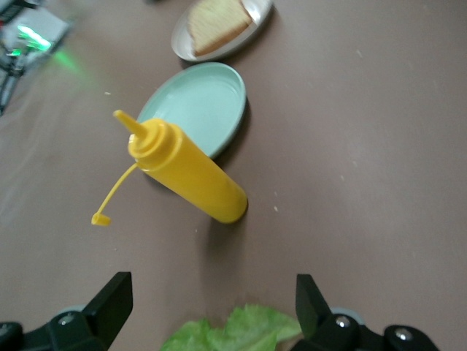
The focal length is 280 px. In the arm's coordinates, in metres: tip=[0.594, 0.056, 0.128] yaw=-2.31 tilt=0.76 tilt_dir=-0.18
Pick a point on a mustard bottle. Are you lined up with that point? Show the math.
Mustard bottle: at (163, 151)
Where the gripper would land, going straight down: (286, 298)
Gap right in the image ≈ -0.044 m
Gap up in the image ≈ 0.097 m
Image right, in the arm's axes = (cos(yaw), sin(yaw)) = (cos(-2.31), sin(-2.31)) = (-0.674, -0.739)
Image up, in the arm's axes = (-sin(yaw), cos(yaw)) = (0.739, -0.674)
Move = gap right × image right + gap up × image up = -0.044 × (-0.674, -0.739) + 0.097 × (0.739, -0.674) = (0.101, -0.033) m
New position = tip + move = (0.594, 0.056) + (0.101, -0.033) = (0.695, 0.023) m
Length of the move = √(0.101² + (-0.033)²) = 0.106 m
Lined up (within 0.02 m)? 0.106 ≥ 0.02, so no
